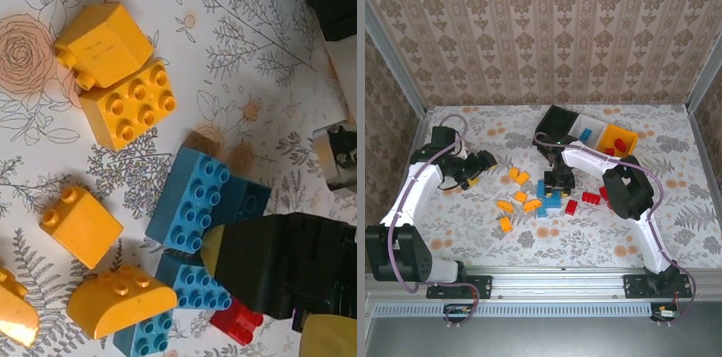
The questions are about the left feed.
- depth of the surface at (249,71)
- 33.7 cm or so.
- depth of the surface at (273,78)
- 35.8 cm or so.
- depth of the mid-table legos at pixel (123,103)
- 24.2 cm or so.
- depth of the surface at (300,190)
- 42.1 cm or so.
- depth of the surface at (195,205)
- 30.5 cm or so.
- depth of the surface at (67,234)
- 24.7 cm or so.
